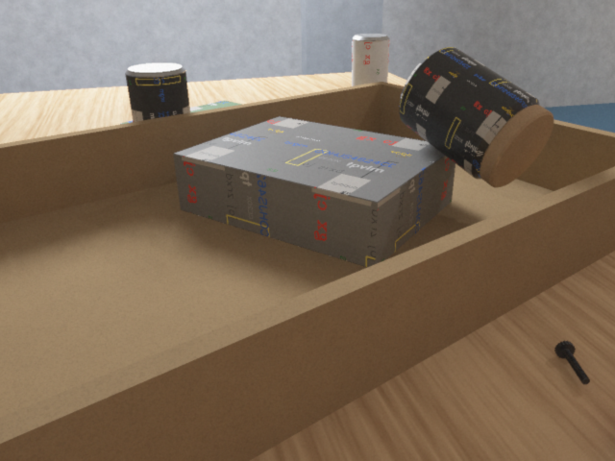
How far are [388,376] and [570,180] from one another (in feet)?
1.177

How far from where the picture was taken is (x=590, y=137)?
1.753 ft

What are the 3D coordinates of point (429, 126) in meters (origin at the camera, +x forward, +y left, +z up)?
(0.489, -0.110, 0.094)

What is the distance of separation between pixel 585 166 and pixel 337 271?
0.975ft

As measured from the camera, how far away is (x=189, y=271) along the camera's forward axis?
0.444 metres

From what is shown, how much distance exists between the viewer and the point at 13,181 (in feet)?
1.731

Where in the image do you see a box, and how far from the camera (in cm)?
[317, 186], 44.4 cm

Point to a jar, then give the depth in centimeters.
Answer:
(475,116), 45.3 centimeters

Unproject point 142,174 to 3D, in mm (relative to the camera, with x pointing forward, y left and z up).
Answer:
(600, 179, 61)

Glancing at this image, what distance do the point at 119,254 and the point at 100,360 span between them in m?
0.143

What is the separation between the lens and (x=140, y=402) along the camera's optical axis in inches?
8.84

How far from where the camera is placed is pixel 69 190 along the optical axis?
56.1 centimetres

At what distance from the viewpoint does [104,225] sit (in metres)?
0.526

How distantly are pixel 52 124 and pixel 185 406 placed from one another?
76.5 centimetres

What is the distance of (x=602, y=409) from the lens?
0.301m

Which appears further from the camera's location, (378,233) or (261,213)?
(261,213)

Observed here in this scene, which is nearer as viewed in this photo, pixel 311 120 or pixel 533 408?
pixel 533 408

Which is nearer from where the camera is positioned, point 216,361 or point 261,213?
point 216,361

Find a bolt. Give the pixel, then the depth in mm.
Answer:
[567, 354], 332 mm

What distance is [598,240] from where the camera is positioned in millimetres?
438
